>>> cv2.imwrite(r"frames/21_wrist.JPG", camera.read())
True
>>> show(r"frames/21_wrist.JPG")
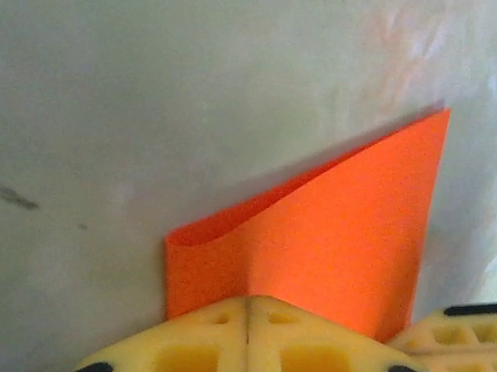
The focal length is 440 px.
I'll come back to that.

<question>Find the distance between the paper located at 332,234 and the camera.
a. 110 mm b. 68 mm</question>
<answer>a</answer>
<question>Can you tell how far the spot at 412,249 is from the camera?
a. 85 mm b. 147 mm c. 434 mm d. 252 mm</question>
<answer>b</answer>
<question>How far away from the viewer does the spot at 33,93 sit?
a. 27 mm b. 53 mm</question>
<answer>b</answer>
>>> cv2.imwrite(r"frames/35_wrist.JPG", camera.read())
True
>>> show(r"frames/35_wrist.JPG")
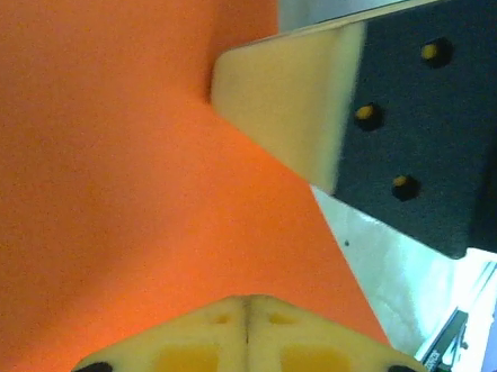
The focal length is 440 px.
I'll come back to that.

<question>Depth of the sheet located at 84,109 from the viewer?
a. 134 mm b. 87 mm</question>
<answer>b</answer>
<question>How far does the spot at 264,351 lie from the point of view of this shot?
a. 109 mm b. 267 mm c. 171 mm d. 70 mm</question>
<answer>d</answer>
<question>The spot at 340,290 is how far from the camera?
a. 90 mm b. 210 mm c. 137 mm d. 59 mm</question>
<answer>b</answer>
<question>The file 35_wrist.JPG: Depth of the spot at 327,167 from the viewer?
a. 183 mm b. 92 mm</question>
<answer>b</answer>
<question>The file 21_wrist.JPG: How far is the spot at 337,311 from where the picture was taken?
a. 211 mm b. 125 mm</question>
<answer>b</answer>
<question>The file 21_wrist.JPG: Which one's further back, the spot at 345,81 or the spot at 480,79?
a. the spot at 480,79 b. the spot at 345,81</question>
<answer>a</answer>
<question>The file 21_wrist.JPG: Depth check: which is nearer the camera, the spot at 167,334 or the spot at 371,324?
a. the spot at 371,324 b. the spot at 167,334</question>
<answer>b</answer>
